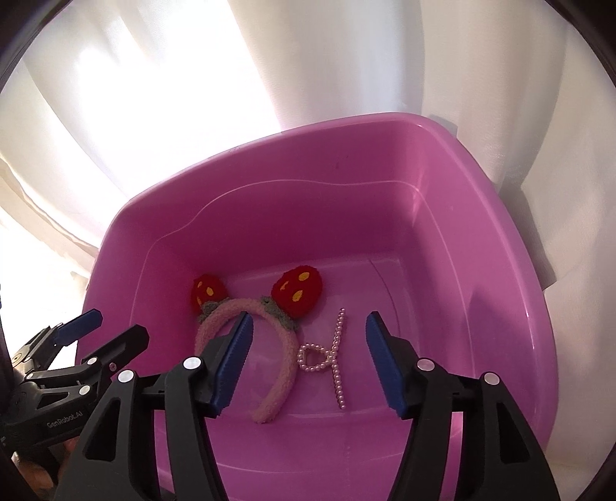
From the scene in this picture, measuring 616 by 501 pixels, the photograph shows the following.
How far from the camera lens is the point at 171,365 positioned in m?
0.249

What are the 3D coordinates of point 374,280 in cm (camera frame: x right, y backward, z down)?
(8.0, -28.7, 2.2)

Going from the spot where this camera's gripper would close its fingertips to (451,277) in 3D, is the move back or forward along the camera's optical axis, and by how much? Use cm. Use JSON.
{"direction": "forward", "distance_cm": 3.3}

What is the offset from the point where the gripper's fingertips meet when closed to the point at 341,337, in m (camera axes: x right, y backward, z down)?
(0.036, -0.137, 0.051)

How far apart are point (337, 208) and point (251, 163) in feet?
0.316

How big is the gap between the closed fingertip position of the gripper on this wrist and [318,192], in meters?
0.139

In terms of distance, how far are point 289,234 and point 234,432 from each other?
259 mm

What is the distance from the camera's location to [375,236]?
27.0 cm

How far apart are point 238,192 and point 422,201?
0.173 meters

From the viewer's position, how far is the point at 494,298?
0.344ft

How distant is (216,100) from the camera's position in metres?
0.180

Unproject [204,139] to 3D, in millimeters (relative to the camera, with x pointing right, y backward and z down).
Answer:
(-115, -217, -135)

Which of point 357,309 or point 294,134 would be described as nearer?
point 294,134

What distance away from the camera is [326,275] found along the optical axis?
0.307 meters

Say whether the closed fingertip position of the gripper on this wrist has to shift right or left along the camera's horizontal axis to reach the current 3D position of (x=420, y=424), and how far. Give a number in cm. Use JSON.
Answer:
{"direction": "right", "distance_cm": 2.9}

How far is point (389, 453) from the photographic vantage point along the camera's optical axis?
18.4 cm

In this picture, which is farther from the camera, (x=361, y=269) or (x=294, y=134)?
(x=361, y=269)

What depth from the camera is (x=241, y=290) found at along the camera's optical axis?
0.329 m

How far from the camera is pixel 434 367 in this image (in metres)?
0.069

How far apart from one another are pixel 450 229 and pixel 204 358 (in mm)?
173

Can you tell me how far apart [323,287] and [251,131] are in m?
0.205

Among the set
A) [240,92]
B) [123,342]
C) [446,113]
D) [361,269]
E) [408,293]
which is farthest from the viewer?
[361,269]

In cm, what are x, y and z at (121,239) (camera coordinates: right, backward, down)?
(-22.4, -21.7, -2.7)

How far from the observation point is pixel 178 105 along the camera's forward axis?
176 millimetres

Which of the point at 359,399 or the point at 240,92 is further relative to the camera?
the point at 359,399

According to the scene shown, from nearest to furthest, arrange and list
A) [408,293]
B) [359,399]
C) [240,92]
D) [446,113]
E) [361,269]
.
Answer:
1. [446,113]
2. [240,92]
3. [359,399]
4. [408,293]
5. [361,269]

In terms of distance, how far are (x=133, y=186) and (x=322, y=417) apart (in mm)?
371
